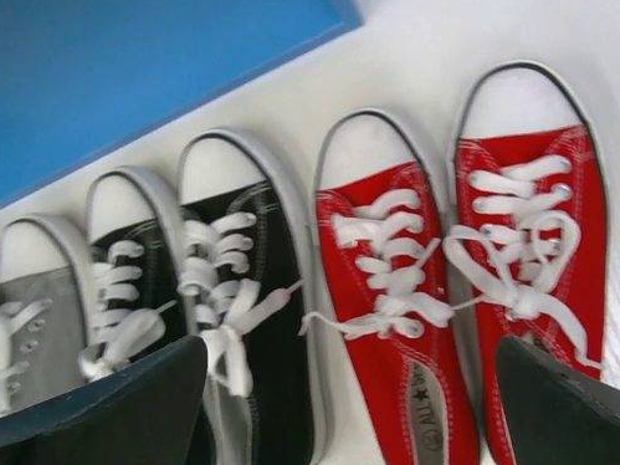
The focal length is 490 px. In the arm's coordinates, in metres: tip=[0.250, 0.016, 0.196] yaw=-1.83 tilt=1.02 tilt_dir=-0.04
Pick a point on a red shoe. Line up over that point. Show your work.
Red shoe: at (379, 226)
Going straight down, the gripper lands at: (423, 339)
Error right in the image ≈ -0.030 m
Error up in the image ≈ 0.065 m
Image right, in the arm's axes = (cos(yaw), sin(yaw)) = (cos(-1.83), sin(-1.83)) = (-0.256, -0.967)
Image up, in the arm's axes = (-sin(yaw), cos(yaw)) = (0.967, -0.256)
Move = error right × image right + error up × image up = -0.030 × (-0.256, -0.967) + 0.065 × (0.967, -0.256) = (0.071, 0.012) m
New position = tip + move = (0.250, 0.016) + (0.071, 0.012) = (0.321, 0.028) m
Distance to move = √(0.071² + 0.012²) = 0.072 m
Already lined up (within 0.02 m)? 0.072 ≥ 0.02, so no
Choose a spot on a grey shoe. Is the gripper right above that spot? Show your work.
Grey shoe: at (31, 338)
Going straight down, the gripper lands at: (423, 339)
Error right in the image ≈ -0.305 m
Error up in the image ≈ -0.002 m
Image right, in the arm's axes = (cos(yaw), sin(yaw)) = (cos(-1.83), sin(-1.83)) = (-0.256, -0.967)
Image up, in the arm's axes = (-sin(yaw), cos(yaw)) = (0.967, -0.256)
Move = error right × image right + error up × image up = -0.305 × (-0.256, -0.967) + (-0.002) × (0.967, -0.256) = (0.076, 0.295) m
New position = tip + move = (0.250, 0.016) + (0.076, 0.295) = (0.326, 0.311) m
Distance to move = √(0.076² + 0.295²) = 0.305 m
Lined up (within 0.02 m)? 0.305 ≥ 0.02, so no
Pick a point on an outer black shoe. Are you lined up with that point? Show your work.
Outer black shoe: at (246, 274)
Going straight down, the gripper lands at: (423, 339)
Error right in the image ≈ -0.125 m
Error up in the image ≈ 0.041 m
Image right, in the arm's axes = (cos(yaw), sin(yaw)) = (cos(-1.83), sin(-1.83)) = (-0.256, -0.967)
Image up, in the arm's axes = (-sin(yaw), cos(yaw)) = (0.967, -0.256)
Move = error right × image right + error up × image up = -0.125 × (-0.256, -0.967) + 0.041 × (0.967, -0.256) = (0.072, 0.110) m
New position = tip + move = (0.250, 0.016) + (0.072, 0.110) = (0.322, 0.126) m
Distance to move = √(0.072² + 0.110²) = 0.131 m
Lined up (within 0.02 m)? 0.131 ≥ 0.02, so no
